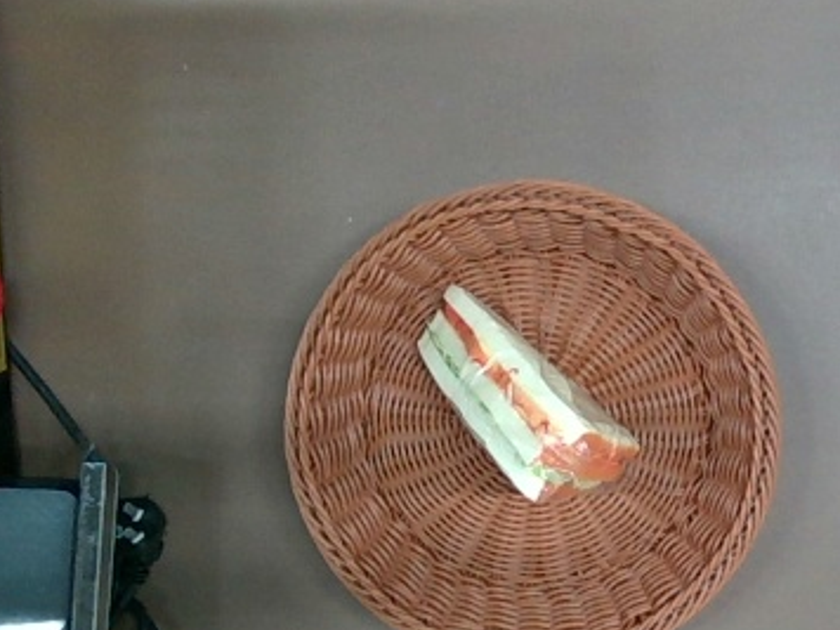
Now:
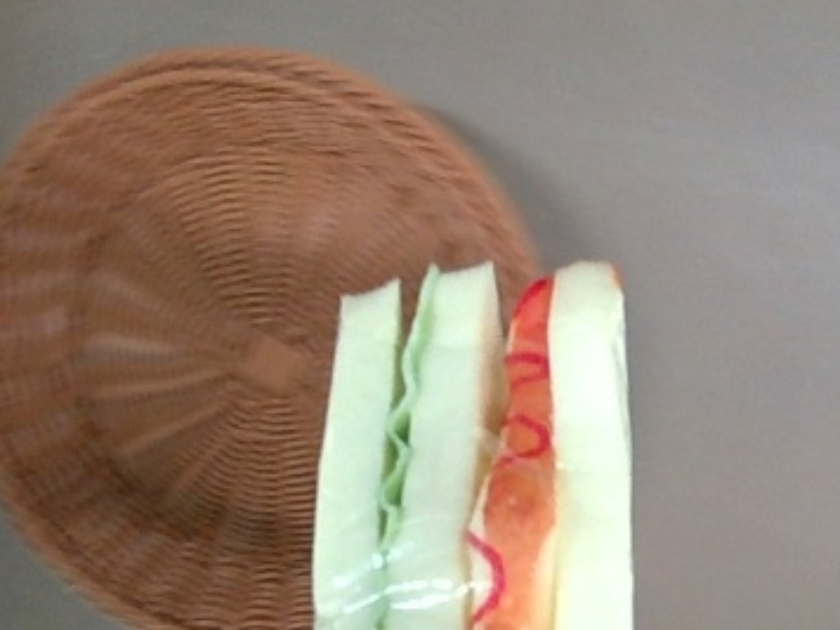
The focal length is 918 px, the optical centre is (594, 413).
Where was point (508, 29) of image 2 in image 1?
[661, 129]
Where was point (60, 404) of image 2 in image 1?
[376, 495]
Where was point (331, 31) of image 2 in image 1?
[527, 162]
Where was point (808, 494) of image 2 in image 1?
out of view
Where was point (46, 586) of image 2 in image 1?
out of view
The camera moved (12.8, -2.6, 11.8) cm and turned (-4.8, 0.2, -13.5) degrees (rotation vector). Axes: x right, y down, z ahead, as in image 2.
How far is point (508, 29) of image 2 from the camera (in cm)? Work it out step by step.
In image 1: (661, 129)
Lens distortion: small
Corrected for the turn = (661, 129) rotated by (4.8, -0.2, 13.5) degrees = (735, 67)
Shift in x = 735 - 508 = 227 px
Pixels from centre = 735 - 594 = 141 px
Depth = (focal length * move right - pixels from centre * move ahead) / shift = (918 * 12.8 - 141 * 11.8) / 227 = (11750.4 - 1663.8) / 227 = 10086.6 / 227 = 44.4 cm
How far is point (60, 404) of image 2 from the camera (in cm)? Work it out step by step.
In image 1: (376, 495)
Lens distortion: small
Corrected for the turn = (376, 495) rotated by (4.8, -0.2, 13.5) degrees = (369, 365)
Shift in x = 369 - 60 = 309 px
Pixels from centre = 369 - 594 = -225 px
Depth = (focal length * move right - pixels from centre * move ahead) / shift = (918 * 12.8 - (-225) * 11.8) / 309 = (11750.4 - (-2655)) / 309 = 14405.4 / 309 = 46.6 cm
